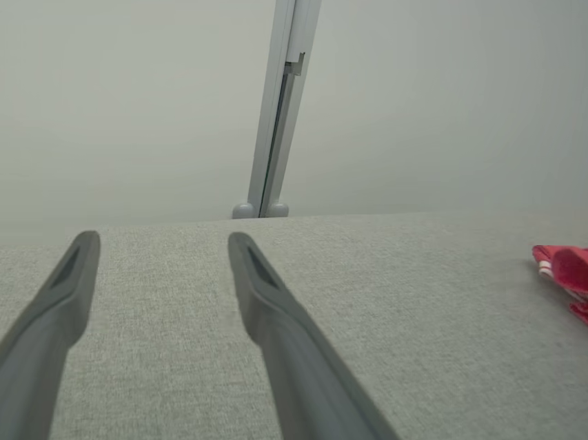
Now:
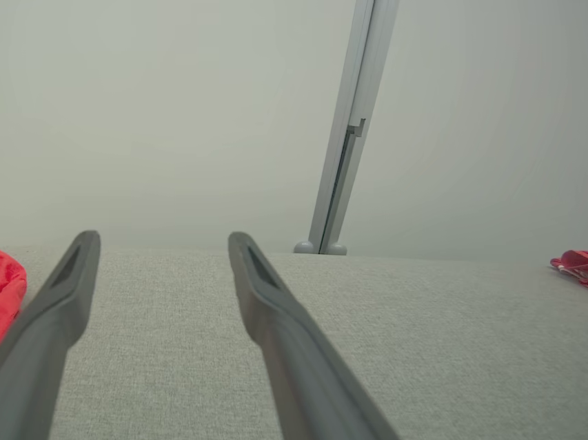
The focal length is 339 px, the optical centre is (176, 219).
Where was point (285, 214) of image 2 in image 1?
[219, 172]
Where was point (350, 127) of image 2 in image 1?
[288, 63]
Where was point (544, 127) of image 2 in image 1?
[489, 59]
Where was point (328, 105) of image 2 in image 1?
[262, 34]
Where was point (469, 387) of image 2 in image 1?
[496, 409]
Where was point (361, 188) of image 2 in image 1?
[302, 136]
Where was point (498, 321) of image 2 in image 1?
[494, 290]
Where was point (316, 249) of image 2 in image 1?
[256, 211]
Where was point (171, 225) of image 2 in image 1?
[87, 195]
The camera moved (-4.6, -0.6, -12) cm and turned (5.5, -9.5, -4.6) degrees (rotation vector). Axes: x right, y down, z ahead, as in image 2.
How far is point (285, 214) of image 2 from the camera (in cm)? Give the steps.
Same point in image 1: (219, 172)
Lens distortion: small
Without the rotation = (219, 172) rotated by (-5.5, 9.5, 4.6) degrees = (280, 210)
Shift in x = 280 - 285 = -5 px, too small to triangulate
Estimated depth ≈ 71.3 cm
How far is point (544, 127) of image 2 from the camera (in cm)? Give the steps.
Same point in image 1: (489, 59)
Lens distortion: too large to triangulate
Estimated depth ≈ 60.6 cm
